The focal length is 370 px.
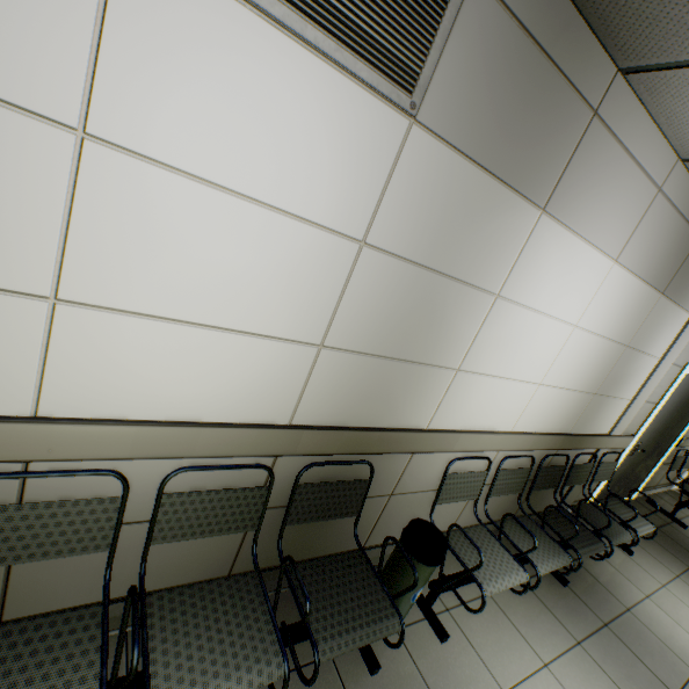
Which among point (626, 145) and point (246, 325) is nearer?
point (246, 325)

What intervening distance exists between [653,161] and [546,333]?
1188 mm

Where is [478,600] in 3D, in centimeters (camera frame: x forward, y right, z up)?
(287, 101, -193)

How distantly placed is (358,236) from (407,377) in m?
0.90

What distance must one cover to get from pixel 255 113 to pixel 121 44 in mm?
377

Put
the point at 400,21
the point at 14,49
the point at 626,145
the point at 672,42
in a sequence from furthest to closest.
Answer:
the point at 626,145 → the point at 672,42 → the point at 400,21 → the point at 14,49

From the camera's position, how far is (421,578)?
7.43 ft

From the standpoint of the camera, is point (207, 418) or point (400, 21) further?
point (207, 418)

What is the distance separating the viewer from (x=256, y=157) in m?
1.23

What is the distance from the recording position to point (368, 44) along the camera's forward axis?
1.21 metres

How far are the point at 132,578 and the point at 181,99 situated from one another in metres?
2.09

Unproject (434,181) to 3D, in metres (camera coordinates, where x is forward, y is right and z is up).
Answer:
(1.60, 0.39, 0.71)

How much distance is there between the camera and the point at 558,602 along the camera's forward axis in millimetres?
3191

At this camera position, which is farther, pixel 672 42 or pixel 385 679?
pixel 385 679

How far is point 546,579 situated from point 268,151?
4.06 m

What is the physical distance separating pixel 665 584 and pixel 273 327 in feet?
17.1

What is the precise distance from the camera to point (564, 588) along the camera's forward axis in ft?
11.1

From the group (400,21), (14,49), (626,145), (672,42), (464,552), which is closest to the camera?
(14,49)

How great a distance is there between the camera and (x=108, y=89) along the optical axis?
3.21 ft

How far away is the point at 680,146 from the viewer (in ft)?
7.31

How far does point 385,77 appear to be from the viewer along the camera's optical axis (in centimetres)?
129

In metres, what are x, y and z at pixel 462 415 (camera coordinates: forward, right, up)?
(2.57, 0.80, -0.48)

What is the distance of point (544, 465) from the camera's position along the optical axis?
368cm
